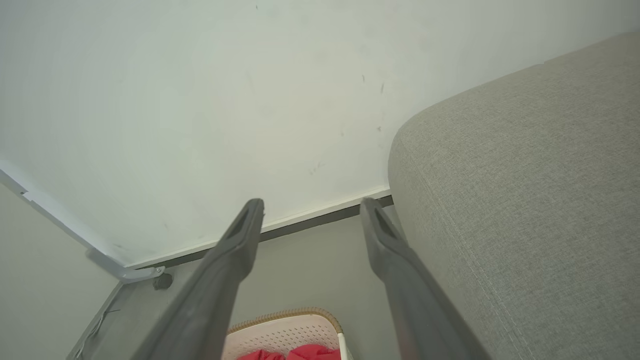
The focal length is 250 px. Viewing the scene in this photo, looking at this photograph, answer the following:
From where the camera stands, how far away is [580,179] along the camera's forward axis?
0.648ft

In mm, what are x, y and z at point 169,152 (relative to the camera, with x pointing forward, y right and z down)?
(661, -413, -126)

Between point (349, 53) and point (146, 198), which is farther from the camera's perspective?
point (146, 198)

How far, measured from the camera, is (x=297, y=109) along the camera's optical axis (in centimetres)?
57.7

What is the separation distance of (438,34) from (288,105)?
34.3 centimetres

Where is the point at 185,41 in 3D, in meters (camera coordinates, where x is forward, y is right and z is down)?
(0.495, -0.279, -0.329)

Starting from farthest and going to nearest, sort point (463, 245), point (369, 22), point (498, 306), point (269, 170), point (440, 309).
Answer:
1. point (269, 170)
2. point (369, 22)
3. point (463, 245)
4. point (498, 306)
5. point (440, 309)

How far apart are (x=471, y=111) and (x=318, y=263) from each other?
1.745 feet

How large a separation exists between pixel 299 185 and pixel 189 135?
317mm

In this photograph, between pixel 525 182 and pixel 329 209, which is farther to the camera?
pixel 329 209

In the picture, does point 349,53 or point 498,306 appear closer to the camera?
point 498,306

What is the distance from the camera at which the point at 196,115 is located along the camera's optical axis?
1.946 feet

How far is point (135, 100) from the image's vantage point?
0.575m

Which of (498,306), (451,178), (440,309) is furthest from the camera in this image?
(451,178)

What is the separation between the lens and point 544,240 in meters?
0.188

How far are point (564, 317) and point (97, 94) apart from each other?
2.914 feet

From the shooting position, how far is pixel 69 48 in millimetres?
503

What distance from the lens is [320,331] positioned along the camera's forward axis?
470mm

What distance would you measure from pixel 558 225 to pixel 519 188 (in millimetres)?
49

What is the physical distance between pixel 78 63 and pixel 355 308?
0.859 m

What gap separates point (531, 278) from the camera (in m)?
0.180

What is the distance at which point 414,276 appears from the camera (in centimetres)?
7.1

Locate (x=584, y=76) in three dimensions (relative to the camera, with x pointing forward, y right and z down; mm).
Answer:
(278, 331, -152)
